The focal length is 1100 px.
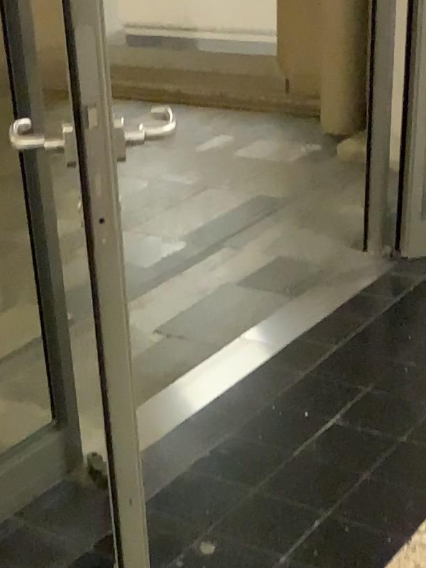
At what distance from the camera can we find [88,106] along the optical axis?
1582 millimetres

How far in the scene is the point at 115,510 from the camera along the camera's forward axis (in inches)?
85.1

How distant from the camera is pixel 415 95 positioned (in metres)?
3.77

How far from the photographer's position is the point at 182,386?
10.5ft

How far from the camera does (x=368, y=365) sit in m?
3.28

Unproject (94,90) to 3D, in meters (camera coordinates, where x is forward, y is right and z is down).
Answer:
(1.59, -0.17, -0.27)

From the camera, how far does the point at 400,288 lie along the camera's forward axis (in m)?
3.81

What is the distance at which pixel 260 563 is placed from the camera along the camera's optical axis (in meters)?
2.41

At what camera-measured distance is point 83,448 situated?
8.97 feet

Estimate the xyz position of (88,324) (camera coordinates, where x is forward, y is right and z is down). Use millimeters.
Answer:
(1743, -196, 64)

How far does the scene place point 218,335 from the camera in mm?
3536
